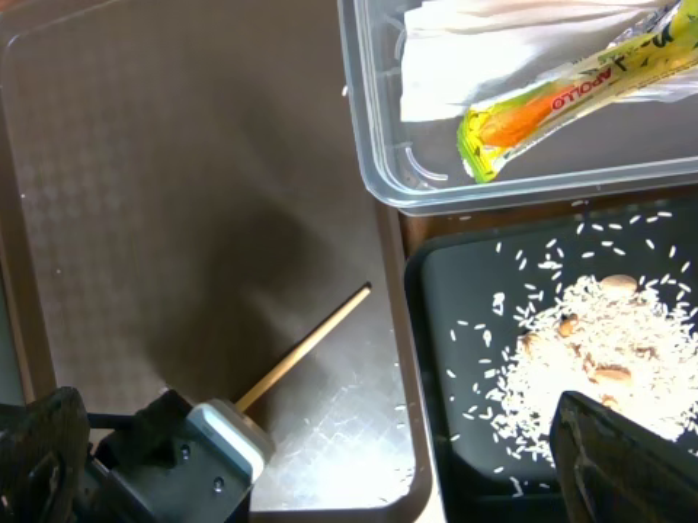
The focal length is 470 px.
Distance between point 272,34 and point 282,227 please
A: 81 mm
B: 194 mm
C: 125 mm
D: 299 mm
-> C
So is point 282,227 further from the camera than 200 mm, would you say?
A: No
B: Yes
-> B
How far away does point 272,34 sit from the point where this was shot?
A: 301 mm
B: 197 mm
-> A
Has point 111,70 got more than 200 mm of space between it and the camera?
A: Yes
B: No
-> A
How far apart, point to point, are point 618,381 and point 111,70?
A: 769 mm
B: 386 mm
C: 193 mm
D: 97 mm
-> B
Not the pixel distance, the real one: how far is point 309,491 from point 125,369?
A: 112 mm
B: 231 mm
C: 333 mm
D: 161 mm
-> D
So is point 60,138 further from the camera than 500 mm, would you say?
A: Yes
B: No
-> B
